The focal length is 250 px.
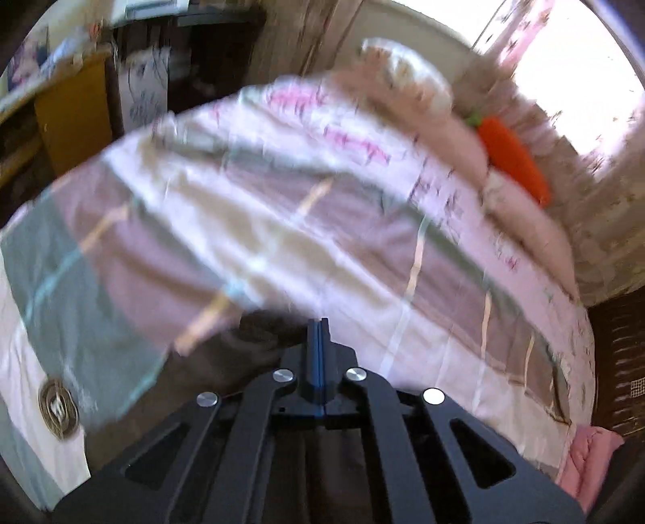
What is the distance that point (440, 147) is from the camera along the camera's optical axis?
68.3 centimetres

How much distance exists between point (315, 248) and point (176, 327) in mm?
198

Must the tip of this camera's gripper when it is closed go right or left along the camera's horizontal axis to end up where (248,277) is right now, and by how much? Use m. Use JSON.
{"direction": "left", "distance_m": 0.084}

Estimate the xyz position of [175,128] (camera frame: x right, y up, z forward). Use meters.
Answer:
(-0.273, 0.257, 0.363)

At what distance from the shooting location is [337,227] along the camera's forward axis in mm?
360

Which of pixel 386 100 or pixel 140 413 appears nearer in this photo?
pixel 140 413

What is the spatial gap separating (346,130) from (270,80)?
0.935 metres

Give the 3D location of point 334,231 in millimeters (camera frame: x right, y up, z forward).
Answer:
(22, 48, 355)

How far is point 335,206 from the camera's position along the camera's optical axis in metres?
0.380

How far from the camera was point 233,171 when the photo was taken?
35.2 centimetres

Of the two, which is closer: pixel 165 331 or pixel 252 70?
pixel 165 331

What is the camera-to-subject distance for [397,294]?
1.102 feet

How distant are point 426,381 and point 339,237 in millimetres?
232

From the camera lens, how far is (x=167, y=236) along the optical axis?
0.269 metres

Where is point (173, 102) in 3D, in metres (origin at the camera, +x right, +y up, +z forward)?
(-0.826, 0.916, 1.010)

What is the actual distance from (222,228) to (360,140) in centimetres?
39.2

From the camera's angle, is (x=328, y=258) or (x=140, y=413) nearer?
(x=140, y=413)

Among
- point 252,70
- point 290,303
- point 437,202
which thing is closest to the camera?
point 290,303

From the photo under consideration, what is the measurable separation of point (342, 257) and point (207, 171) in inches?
9.54

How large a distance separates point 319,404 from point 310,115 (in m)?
0.596

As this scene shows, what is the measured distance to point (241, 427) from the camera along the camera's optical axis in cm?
5.4

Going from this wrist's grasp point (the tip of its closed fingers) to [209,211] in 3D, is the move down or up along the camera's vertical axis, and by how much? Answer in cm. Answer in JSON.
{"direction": "up", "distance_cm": 10.8}

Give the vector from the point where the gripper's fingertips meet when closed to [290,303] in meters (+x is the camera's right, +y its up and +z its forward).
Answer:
(-0.034, -0.007, 0.153)

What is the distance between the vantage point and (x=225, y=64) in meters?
1.028

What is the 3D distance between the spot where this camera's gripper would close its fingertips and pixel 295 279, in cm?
17.4

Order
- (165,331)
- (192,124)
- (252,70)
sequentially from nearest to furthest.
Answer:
(165,331) < (192,124) < (252,70)

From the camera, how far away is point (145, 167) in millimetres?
306
